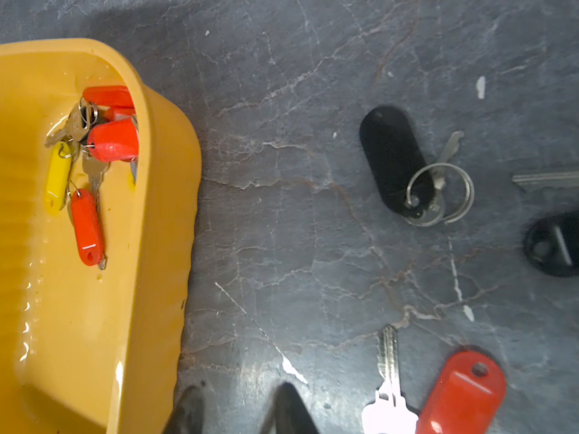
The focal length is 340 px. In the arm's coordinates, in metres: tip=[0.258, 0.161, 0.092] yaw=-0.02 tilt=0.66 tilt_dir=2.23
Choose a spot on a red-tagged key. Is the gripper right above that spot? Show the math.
Red-tagged key: pixel (464, 400)
Going straight down, the gripper lands at: (316, 309)
Gap right in the picture ≈ 0.063 m
Gap up in the picture ≈ -0.027 m
Picture right, in the arm's axes = (cos(yaw), sin(yaw)) = (cos(-0.02), sin(-0.02)) = (1.000, -0.020)
Picture up, in the arm's axes = (-sin(yaw), cos(yaw)) = (0.020, 1.000)
Move = gap right × picture right + gap up × picture up = 0.063 × (1.000, -0.020) + (-0.027) × (0.020, 1.000) = (0.062, -0.028) m
Goal = tip + move = (0.258, 0.161) + (0.062, -0.028) = (0.320, 0.133) m
Distance to move = √(0.062² + (-0.028)²) = 0.068 m
Lined up (within 0.02 m)? 0.068 ≥ 0.02, so no
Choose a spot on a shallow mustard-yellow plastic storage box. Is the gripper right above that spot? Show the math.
Shallow mustard-yellow plastic storage box: pixel (46, 345)
Going straight down, the gripper lands at: (316, 309)
Gap right in the picture ≈ -0.197 m
Gap up in the picture ≈ -0.047 m
Picture right, in the arm's axes = (cos(yaw), sin(yaw)) = (cos(-0.02), sin(-0.02)) = (1.000, -0.020)
Picture up, in the arm's axes = (-sin(yaw), cos(yaw)) = (0.020, 1.000)
Move = gap right × picture right + gap up × picture up = -0.197 × (1.000, -0.020) + (-0.047) × (0.020, 1.000) = (-0.198, -0.043) m
Goal = tip + move = (0.258, 0.161) + (-0.198, -0.043) = (0.060, 0.118) m
Distance to move = √((-0.198)² + (-0.043)²) = 0.203 m
Lined up (within 0.02 m)? 0.203 ≥ 0.02, so no
